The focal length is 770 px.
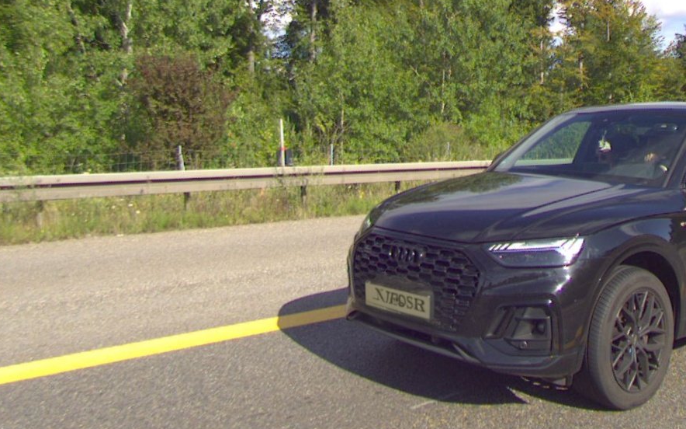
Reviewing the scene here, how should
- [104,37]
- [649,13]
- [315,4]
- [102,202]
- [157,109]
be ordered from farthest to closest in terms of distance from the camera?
1. [649,13]
2. [315,4]
3. [104,37]
4. [157,109]
5. [102,202]

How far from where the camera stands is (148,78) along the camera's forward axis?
61.7 ft

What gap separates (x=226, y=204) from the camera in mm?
11550

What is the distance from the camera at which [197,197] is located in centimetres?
1148

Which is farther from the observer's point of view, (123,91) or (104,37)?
(123,91)

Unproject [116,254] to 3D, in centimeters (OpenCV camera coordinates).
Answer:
(-240, 39, 864)

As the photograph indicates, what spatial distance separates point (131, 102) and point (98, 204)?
12.0m

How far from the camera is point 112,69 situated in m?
23.0

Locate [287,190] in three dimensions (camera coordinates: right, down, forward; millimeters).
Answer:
(-810, -357, 11817)

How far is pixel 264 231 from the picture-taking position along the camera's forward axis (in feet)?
33.8

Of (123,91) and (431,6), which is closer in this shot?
(123,91)

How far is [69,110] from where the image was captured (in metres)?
22.4

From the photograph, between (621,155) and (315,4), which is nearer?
(621,155)

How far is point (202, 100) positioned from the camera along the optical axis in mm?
19995

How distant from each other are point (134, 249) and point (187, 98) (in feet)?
37.5

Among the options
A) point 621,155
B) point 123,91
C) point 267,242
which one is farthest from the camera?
point 123,91

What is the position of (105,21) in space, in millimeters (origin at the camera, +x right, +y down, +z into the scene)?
(-6482, -5116, 21423)

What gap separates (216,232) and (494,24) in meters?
21.7

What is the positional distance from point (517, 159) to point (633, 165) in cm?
89

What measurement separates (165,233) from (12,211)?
1942mm

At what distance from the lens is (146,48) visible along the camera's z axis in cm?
1988

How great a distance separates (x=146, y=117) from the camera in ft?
64.3

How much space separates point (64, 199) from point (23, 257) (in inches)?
104
